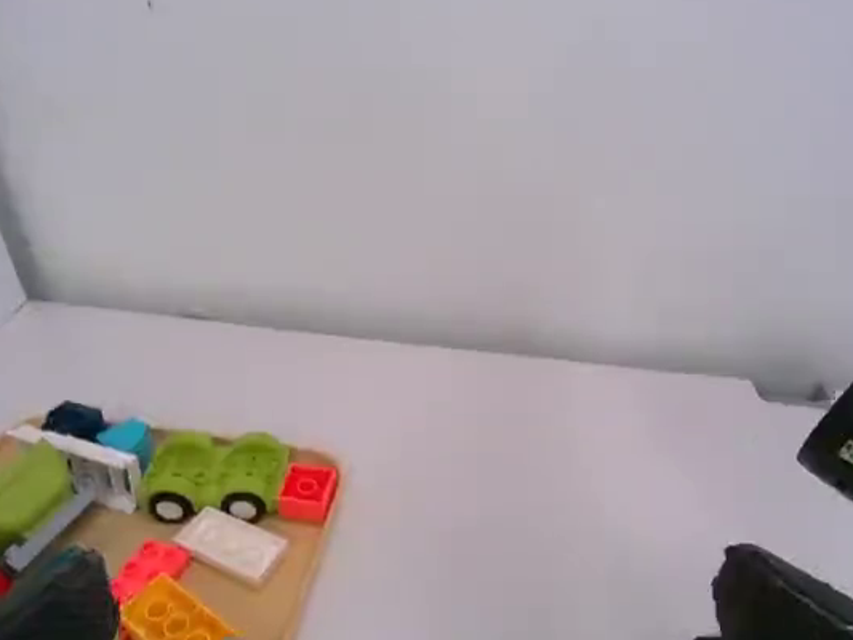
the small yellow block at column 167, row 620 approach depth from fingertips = 170 millimetres.
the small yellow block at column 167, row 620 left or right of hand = Left.
